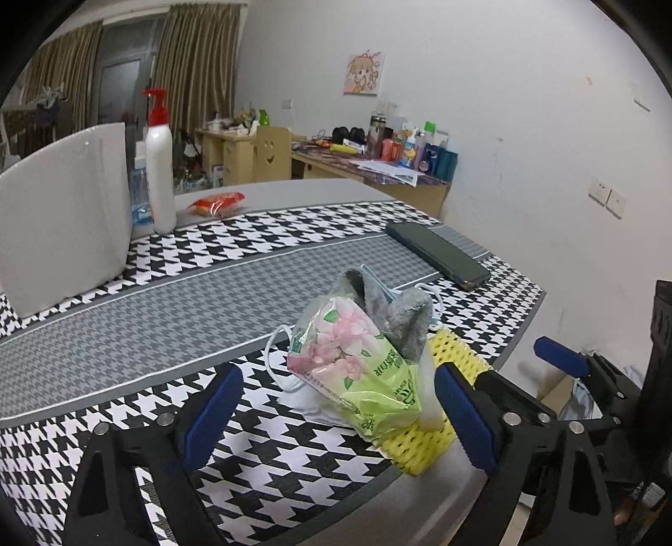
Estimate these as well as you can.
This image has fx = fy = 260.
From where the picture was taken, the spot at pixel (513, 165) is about 79 centimeters away.
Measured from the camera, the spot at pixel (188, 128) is 253 centimeters away.
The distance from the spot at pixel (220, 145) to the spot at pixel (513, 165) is 239 centimeters.
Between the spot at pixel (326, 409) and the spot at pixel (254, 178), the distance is 142 centimeters.
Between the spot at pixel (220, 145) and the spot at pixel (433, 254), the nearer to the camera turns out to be the spot at pixel (433, 254).
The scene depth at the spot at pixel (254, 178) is 128 centimeters.
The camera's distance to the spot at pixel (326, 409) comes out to 13 centimeters.
